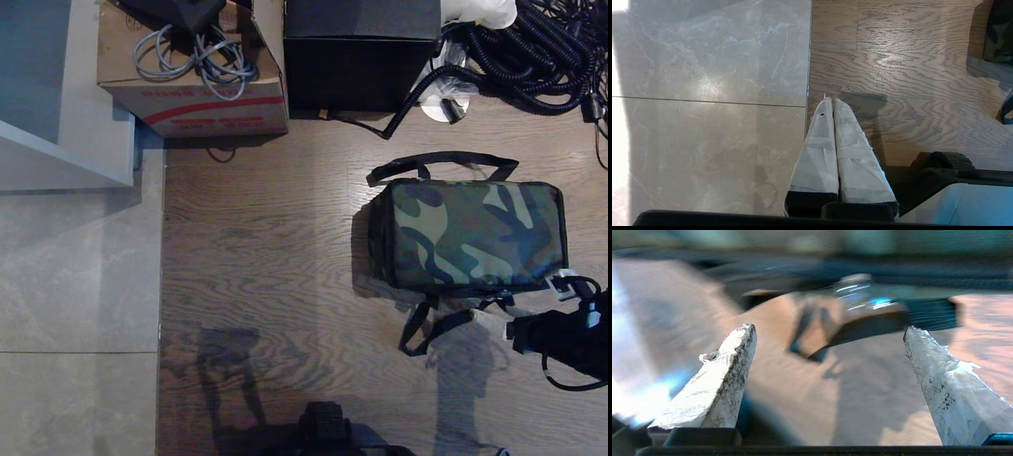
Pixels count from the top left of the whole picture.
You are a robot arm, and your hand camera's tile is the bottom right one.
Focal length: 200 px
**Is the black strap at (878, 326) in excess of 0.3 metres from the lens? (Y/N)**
N

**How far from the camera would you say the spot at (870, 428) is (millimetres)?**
about 335 millimetres

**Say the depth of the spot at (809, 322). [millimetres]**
about 299 millimetres

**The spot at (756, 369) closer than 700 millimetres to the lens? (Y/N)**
Y

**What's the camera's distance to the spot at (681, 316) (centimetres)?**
about 45.1 centimetres

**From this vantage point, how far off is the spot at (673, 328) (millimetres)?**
about 488 millimetres

